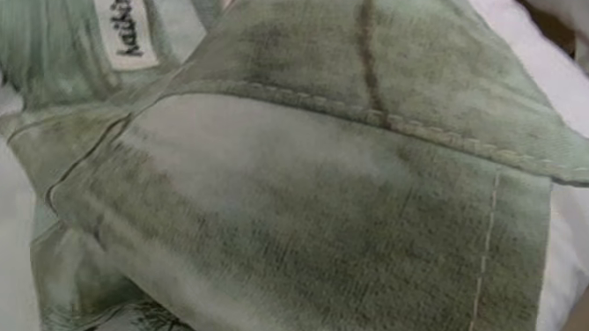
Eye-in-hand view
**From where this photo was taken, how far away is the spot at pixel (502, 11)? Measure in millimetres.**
553

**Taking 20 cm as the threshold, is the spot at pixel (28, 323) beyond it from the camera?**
yes

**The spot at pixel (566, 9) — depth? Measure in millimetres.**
990

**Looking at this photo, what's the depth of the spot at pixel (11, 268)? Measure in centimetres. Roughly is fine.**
31

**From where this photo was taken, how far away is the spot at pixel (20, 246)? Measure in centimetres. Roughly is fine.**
32

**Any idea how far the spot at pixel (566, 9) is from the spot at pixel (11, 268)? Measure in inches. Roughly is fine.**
38

